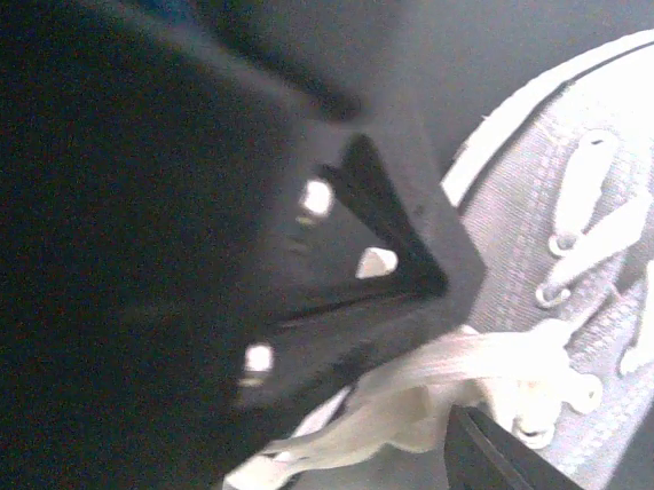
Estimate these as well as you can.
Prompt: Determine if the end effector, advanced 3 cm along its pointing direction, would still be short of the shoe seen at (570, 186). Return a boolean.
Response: true

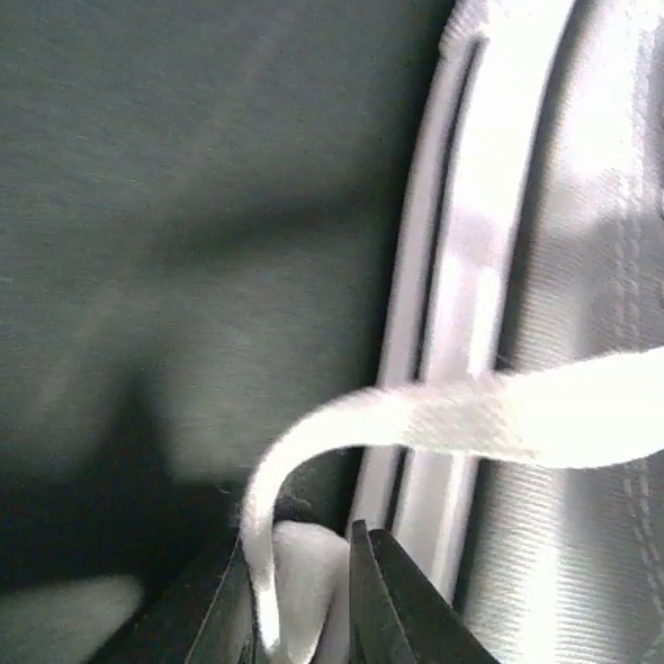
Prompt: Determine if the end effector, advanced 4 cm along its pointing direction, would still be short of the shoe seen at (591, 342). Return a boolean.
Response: false

